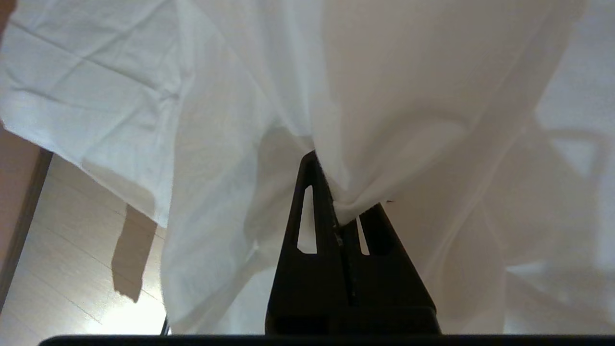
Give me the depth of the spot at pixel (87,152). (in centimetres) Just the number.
36.4
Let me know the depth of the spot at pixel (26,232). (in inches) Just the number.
54.3
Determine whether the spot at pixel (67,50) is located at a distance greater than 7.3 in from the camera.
Yes
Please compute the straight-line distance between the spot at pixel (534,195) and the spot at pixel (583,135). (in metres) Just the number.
0.044
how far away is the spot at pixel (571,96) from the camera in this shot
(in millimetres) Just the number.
179
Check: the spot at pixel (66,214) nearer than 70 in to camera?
Yes
